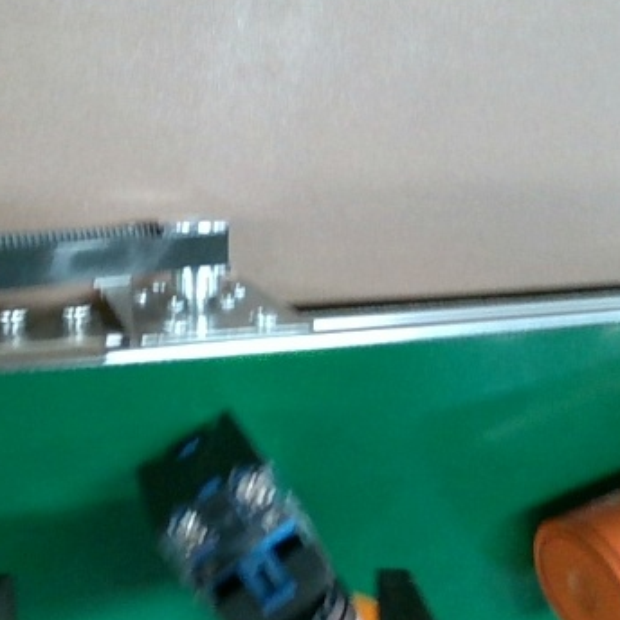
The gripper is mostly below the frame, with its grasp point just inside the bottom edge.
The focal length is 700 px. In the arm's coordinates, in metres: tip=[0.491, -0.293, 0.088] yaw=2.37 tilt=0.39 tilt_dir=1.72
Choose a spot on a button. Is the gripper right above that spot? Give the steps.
Button: pixel (264, 566)
Spot straight below the gripper: (189, 573)
Offset right in the picture ≈ 0.018 m
Offset up in the picture ≈ 0.002 m
Picture right, in the arm's axes = (cos(yaw), sin(yaw)) = (cos(2.37), sin(2.37)) = (-0.717, 0.697)
Picture up, in the arm's axes = (-sin(yaw), cos(yaw)) = (-0.697, -0.717)
Move = offset right * picture right + offset up * picture up = 0.018 * (-0.717, 0.697) + 0.002 * (-0.697, -0.717) = (-0.014, 0.011) m
New position = tip + move = (0.491, -0.293) + (-0.014, 0.011) = (0.477, -0.282) m
Length of the move = sqrt((-0.014)^2 + 0.011^2) = 0.018 m
Lined up (within 0.02 m)? 0.018 < 0.02, so yes
